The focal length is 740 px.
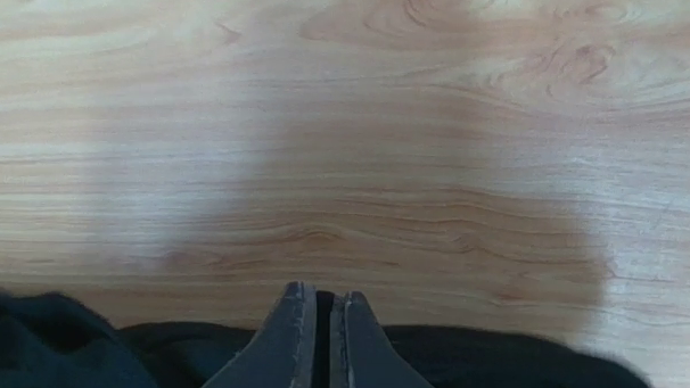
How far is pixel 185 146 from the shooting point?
301mm

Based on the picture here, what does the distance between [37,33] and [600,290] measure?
24.9cm

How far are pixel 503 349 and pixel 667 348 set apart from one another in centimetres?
6.1

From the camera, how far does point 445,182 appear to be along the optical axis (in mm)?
282

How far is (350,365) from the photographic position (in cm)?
10.0

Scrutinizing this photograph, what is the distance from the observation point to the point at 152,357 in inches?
11.84

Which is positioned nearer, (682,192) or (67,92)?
(682,192)

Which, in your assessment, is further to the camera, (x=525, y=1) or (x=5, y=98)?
(x=5, y=98)

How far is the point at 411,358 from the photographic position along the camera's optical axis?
285 millimetres

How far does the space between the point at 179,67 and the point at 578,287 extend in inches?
7.02

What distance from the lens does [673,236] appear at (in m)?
0.27

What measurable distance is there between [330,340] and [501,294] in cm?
18.4

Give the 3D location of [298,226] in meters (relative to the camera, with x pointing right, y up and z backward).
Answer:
(-0.019, -0.014, -0.298)

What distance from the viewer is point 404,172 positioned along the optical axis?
0.28m

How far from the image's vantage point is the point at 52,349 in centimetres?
30.9

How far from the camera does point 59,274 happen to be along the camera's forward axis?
0.33 metres

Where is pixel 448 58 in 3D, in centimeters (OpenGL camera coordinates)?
(3.8, 5.0, -27.3)

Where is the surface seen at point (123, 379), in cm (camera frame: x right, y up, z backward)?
(-9.1, -7.6, -29.6)

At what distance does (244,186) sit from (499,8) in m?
0.12

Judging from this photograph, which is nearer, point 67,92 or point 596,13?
point 596,13

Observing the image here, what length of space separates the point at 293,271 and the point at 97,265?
0.09 meters
